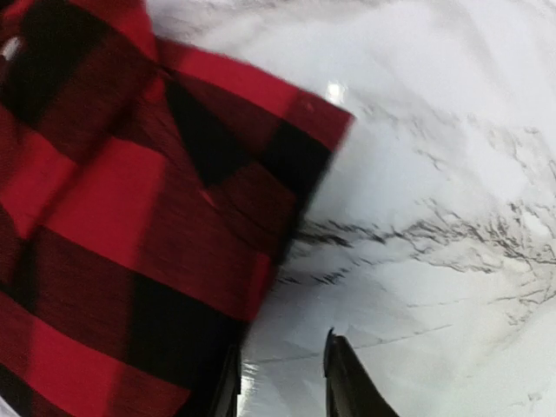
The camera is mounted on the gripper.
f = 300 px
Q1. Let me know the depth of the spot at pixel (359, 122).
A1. 9.9 centimeters

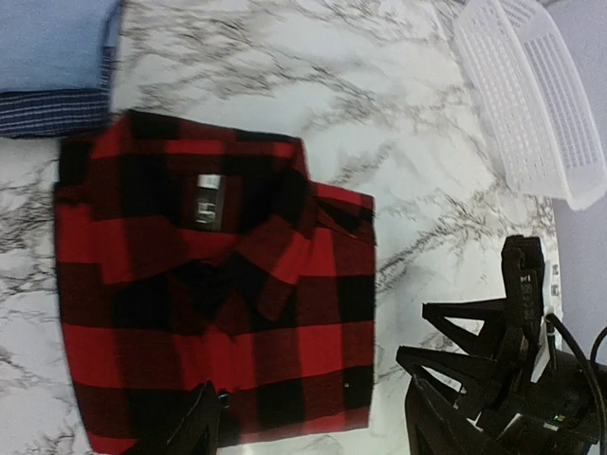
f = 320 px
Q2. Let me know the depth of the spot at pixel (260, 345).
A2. 20.3 centimeters

